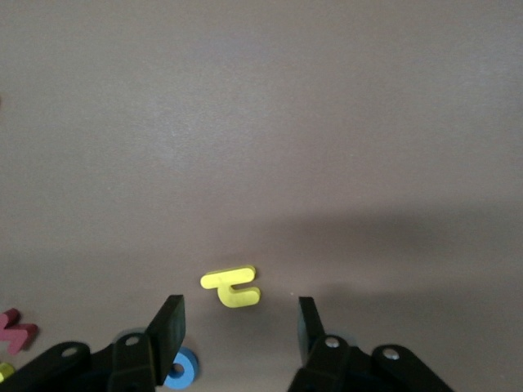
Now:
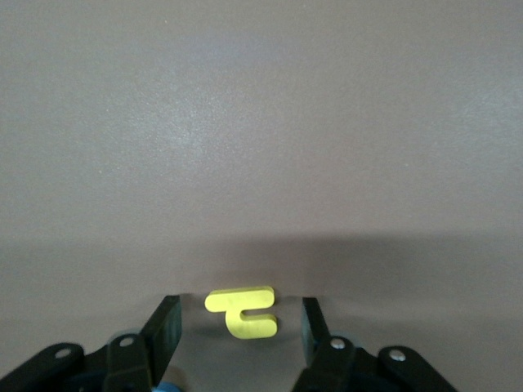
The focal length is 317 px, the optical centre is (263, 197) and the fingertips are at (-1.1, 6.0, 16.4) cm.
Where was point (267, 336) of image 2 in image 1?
[252, 304]
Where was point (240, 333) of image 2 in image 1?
[231, 303]
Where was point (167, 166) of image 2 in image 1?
[166, 165]
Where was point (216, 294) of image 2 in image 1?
[209, 274]
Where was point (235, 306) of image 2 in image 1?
[225, 283]
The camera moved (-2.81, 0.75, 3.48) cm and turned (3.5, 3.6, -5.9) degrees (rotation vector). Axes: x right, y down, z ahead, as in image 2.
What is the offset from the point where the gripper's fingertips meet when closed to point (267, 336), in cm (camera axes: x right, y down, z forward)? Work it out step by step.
In image 1: (252, 304)
Lens distortion: small
With the camera's turn undone = (252, 304) rotated by (-3.5, -3.6, 5.9) degrees = (219, 324)
Parallax in x = 219 - 267 = -48 px
Pixels from centre = 219 - 263 = -44 px
Depth = (focal length * move right - pixels from centre * move ahead) / parallax = (317 * (-2.81) - (-44) * 3.48) / (-48) = (-890.77 - (-153.12)) / (-48) = -737.65 / (-48) = 15.4 cm
Right of the camera = (x - centre x) * depth / focal length = (267 - 263) * 15.4 / 317 = 0.2 cm
Down from the camera = (y - centre y) * depth / focal length = (336 - 197) * 15.4 / 317 = 6.8 cm
Offset = (right, down, depth) - fingertips = (0.2, 6.8, 15.4) - (-1.1, 6.0, 16.4) = (1.3, 0.8, -1.0) cm
Between the fingers? yes
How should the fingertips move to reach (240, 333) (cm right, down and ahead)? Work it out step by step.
In image 1: (231, 303)
Lens distortion: small
With the camera's turn undone = (231, 303) rotated by (-3.5, -3.6, 5.9) degrees = (198, 321)
Parallax in x = 198 - 240 = -42 px
Pixels from centre = 198 - 263 = -65 px
Depth = (focal length * move right - pixels from centre * move ahead) / parallax = (317 * (-2.81) - (-65) * 3.48) / (-42) = (-890.77 - (-226.2)) / (-42) = -664.57 / (-42) = 15.8 cm
Right of the camera = (x - centre x) * depth / focal length = (240 - 263) * 15.8 / 317 = -1.1 cm
Down from the camera = (y - centre y) * depth / focal length = (333 - 197) * 15.8 / 317 = 6.8 cm
Offset = (right, down, depth) - fingertips = (-1.1, 6.8, 15.8) - (-1.1, 6.0, 16.4) = (0.0, 0.8, -0.6) cm
Between the fingers? yes
